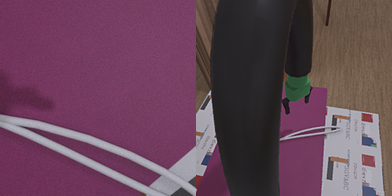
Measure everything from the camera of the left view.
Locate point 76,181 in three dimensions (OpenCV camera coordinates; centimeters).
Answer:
(-1.7, 6.7, 24.4)

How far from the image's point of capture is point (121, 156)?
0.782 feet

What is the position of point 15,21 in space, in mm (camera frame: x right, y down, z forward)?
(-58, -54, 207)

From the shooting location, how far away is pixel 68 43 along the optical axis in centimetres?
21.6

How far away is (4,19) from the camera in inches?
8.09

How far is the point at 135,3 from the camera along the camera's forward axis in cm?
21.5

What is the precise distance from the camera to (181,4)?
0.22 meters

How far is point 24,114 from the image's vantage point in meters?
0.22

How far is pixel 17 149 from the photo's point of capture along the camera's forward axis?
0.23 metres

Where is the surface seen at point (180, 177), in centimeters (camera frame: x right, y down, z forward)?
(6.6, 6.4, 25.4)

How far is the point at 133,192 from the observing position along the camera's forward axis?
0.827 ft

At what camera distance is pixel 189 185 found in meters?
0.25

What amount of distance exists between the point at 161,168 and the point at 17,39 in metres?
0.15
